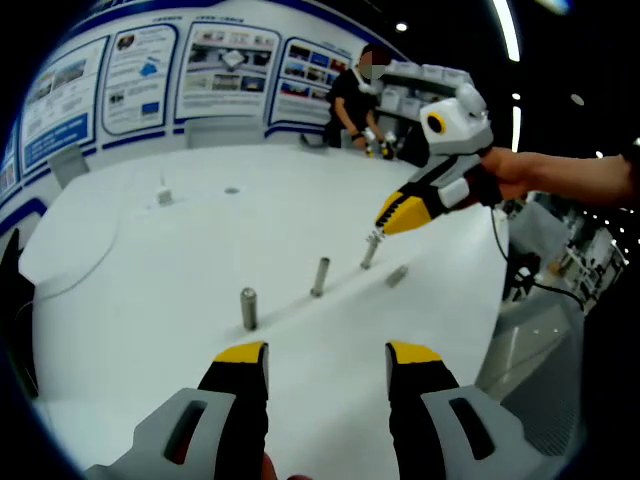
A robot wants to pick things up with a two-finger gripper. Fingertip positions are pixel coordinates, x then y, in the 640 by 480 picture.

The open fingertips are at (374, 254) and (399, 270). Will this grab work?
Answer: No

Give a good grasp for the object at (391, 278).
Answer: [[388, 270], [405, 283]]

